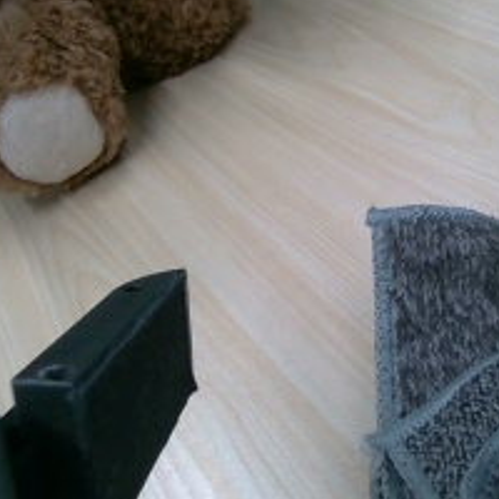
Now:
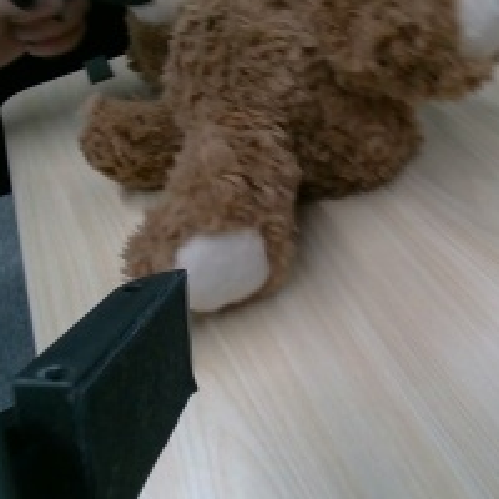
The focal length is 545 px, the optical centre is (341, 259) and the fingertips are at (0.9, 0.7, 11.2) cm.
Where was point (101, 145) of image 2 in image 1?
out of view
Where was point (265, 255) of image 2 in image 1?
[91, 113]
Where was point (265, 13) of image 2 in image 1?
out of view
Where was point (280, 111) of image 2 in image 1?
out of view
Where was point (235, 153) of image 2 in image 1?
[33, 17]
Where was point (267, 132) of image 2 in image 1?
[69, 2]
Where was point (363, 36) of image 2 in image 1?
out of view
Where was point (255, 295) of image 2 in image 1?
[99, 161]
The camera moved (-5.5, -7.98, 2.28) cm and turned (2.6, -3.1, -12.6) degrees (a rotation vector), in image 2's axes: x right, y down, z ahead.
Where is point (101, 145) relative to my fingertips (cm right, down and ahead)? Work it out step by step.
Match in image 1: out of view, so can't triangulate
Estimated depth ≈ 31.6 cm
Right of the camera = (x − centre x) × depth ÷ focal length = (101 − 341) × 31.6 ÷ 545 = -13.9 cm
Down from the camera = (y − centre y) × depth ÷ focal length = (145 − 259) × 31.6 ÷ 545 = -6.6 cm
Offset = (right, down, depth) − fingertips = (-13.9, -6.6, 31.6) − (0.9, 0.7, 11.2) = (-14.8, -7.3, 20.4) cm
Between the fingers? no
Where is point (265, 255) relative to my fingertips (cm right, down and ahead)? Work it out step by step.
Match in image 1: (91, 113)
Lens distortion: small
With the camera's turn undone = (91, 113) rotated by (-2.6, 3.1, 12.6) degrees = (162, 96)
Parallax in y = 96 − 255 = -159 px
Pixels from centre = 96 − 259 = -163 px
Depth = (focal length × move down − pixels from centre × move ahead) ÷ parallax = (545 × (-7.98) − (-163) × 2.28) ÷ (-159) = (-4349.1 − (-371.64)) ÷ (-159) = -3977.46 ÷ (-159) = 25.0 cm
Right of the camera = (x − centre x) × depth ÷ focal length = (265 − 341) × 25.0 ÷ 545 = -3.5 cm
Down from the camera = (y − centre y) × depth ÷ focal length = (255 − 259) × 25.0 ÷ 545 = -0.2 cm
Offset = (right, down, depth) − fingertips = (-3.5, -0.2, 25.0) − (0.9, 0.7, 11.2) = (-4.4, -0.9, 13.8) cm
Between the fingers? no
